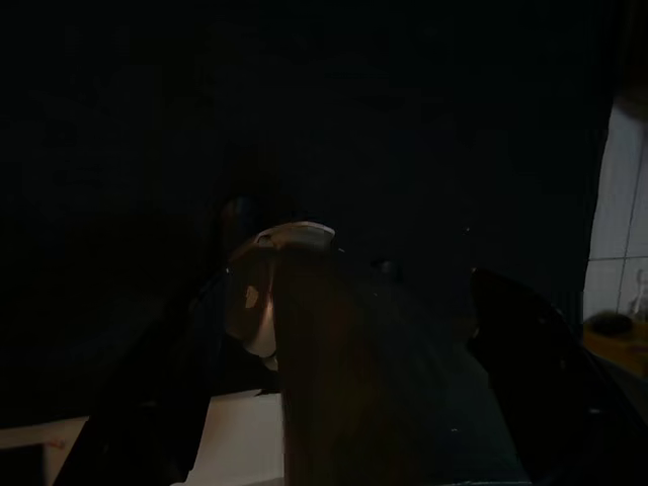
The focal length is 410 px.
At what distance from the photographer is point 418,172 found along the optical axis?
2.080 ft

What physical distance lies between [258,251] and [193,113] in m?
0.295

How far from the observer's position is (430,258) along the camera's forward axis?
65.6cm

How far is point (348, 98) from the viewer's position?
1.910 feet

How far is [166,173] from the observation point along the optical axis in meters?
0.535

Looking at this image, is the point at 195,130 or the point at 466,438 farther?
the point at 195,130

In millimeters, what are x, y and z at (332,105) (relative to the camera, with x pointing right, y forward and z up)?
(7, 578, 192)

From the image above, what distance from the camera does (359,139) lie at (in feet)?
1.960

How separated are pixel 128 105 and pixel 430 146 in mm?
426

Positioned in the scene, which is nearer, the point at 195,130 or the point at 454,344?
the point at 454,344

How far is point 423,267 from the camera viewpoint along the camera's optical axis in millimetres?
655

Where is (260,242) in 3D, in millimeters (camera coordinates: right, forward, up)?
(-61, 378, 0)

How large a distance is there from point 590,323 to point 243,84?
2.491 ft

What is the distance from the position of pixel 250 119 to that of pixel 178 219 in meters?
0.164

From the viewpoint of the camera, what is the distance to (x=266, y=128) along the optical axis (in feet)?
1.832

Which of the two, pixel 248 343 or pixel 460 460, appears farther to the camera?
pixel 248 343

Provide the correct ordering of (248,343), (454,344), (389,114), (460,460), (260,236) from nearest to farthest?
(460,460) → (454,344) → (248,343) → (260,236) → (389,114)

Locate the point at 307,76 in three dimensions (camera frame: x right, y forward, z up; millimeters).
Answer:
(-27, 560, 226)

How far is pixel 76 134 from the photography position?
1.640ft

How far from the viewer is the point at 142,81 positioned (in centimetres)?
50.9

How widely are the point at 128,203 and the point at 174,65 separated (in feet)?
0.605

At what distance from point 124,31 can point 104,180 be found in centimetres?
18.1

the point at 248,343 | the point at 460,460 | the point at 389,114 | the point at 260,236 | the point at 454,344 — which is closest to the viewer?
the point at 460,460
